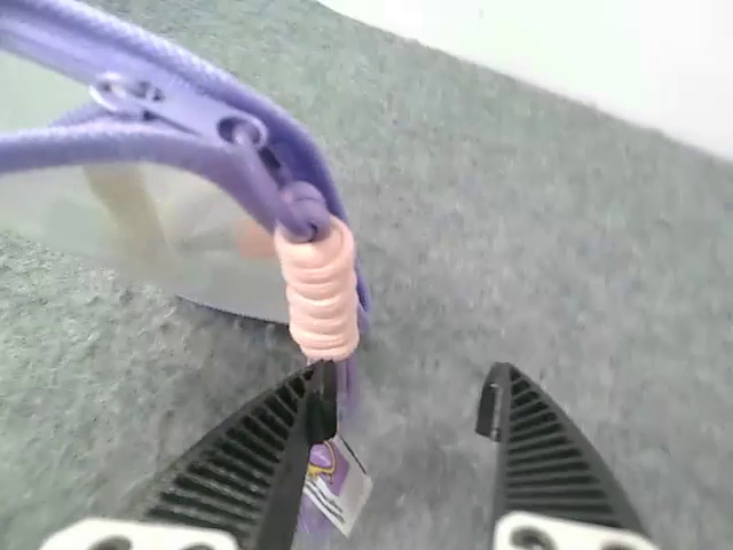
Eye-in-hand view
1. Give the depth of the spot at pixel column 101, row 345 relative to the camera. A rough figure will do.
26 centimeters
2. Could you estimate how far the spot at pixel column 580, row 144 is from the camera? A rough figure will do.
38 centimeters
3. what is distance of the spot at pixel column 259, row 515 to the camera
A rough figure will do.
8 centimeters
